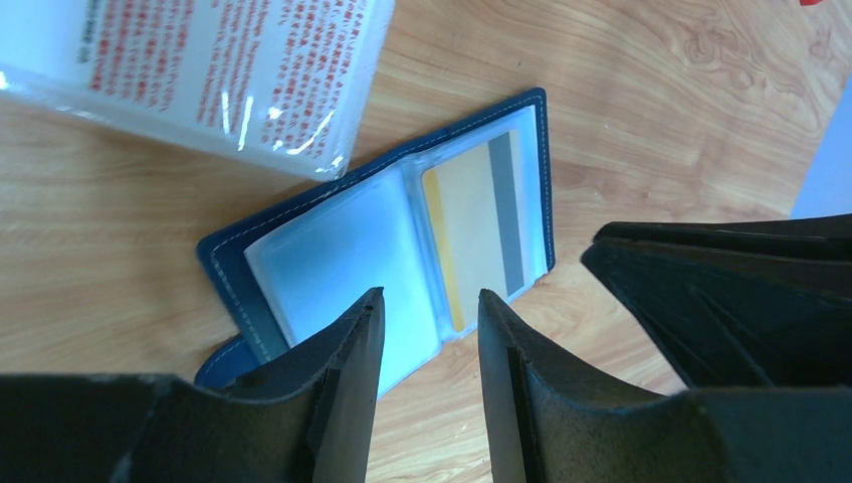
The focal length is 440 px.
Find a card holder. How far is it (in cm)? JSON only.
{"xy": [427, 226], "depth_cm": 17.7}
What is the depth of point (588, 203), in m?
0.264
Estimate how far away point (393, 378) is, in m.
0.196
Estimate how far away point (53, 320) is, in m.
0.120
